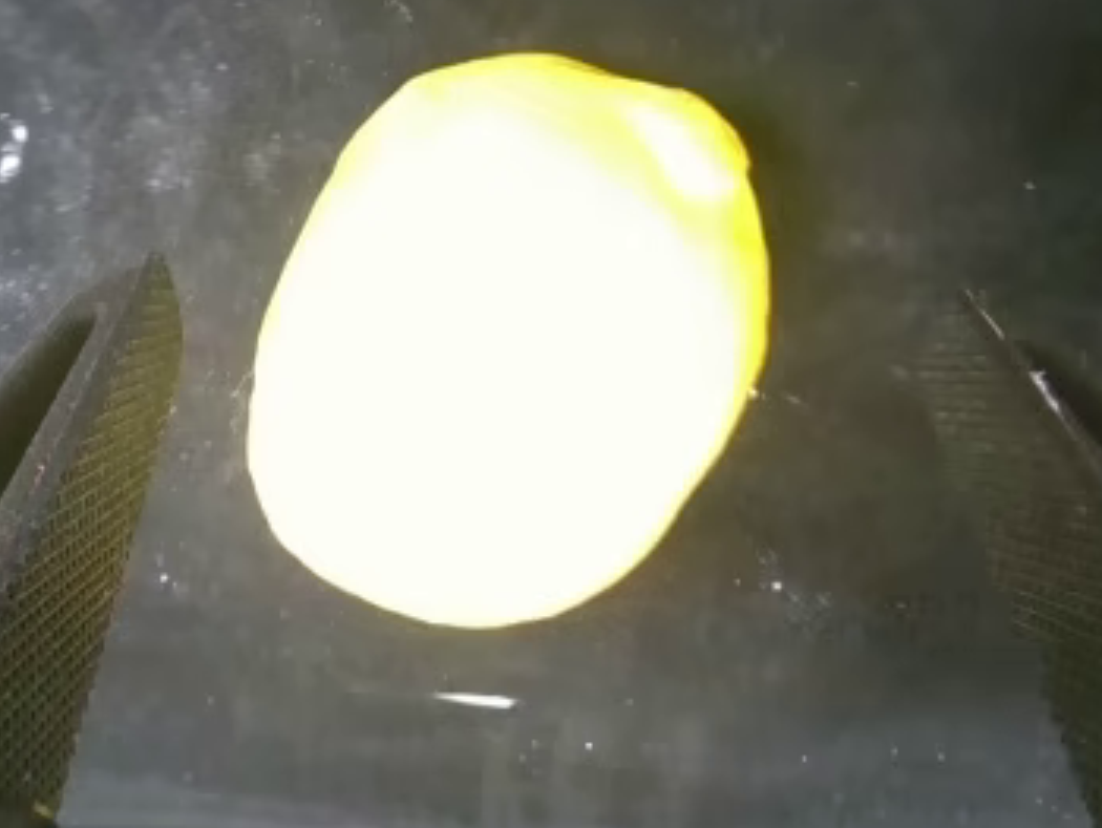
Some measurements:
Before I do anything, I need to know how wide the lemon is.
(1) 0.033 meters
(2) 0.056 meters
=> 2
